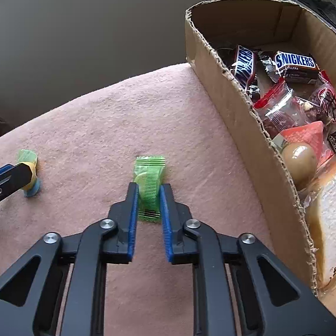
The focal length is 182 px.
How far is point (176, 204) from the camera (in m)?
0.098
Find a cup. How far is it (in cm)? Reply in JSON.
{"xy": [31, 189], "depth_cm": 14.5}
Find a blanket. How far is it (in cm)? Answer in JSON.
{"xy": [87, 122], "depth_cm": 16.4}
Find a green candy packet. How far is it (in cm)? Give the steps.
Pixel: (149, 181)
Edges: (145, 220), (150, 155)
Span in pixels = √((150 - 145)² + (220 - 155)²) = 65 px
True span ≈ 4.8 cm
Depth = focal length · true span / span in pixels = 182 · 4.8 / 65 = 13.4 cm
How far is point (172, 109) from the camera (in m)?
0.153
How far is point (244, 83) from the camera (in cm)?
12.7
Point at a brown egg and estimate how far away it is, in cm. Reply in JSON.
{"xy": [298, 160], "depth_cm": 7.4}
